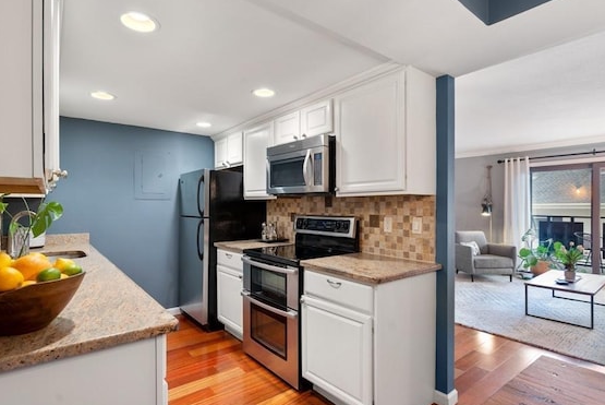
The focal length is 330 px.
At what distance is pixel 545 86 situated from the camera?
3.21m

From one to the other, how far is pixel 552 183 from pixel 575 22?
222 inches

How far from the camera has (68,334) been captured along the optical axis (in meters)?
0.89

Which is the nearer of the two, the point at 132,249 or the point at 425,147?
the point at 425,147

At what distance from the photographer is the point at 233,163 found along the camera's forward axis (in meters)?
3.82

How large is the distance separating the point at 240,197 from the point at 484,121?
3.36 meters

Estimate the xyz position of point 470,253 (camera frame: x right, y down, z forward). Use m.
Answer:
(2.72, 0.84, 5.48)

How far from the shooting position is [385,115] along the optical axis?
2169mm

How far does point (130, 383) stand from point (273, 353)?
67.3 inches

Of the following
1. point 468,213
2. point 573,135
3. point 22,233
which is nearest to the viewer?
point 22,233

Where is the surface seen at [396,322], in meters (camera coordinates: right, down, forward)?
(0.53, 0.69, 1.90)

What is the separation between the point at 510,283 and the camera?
17.9 ft

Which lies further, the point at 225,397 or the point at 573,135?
the point at 573,135

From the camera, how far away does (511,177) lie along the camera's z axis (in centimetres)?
632

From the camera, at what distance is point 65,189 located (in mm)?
3262

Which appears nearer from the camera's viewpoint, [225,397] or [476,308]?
[225,397]

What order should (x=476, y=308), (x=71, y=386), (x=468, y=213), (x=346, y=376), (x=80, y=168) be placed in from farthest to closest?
(x=468, y=213), (x=476, y=308), (x=80, y=168), (x=346, y=376), (x=71, y=386)

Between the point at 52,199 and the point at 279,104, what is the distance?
2413mm

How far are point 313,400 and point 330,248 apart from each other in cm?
114

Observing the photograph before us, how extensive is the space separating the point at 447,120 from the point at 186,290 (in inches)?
123

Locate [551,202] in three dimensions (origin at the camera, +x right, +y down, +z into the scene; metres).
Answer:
(4.48, 0.01, 6.15)

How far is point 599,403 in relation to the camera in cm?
210

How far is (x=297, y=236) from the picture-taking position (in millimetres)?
3146
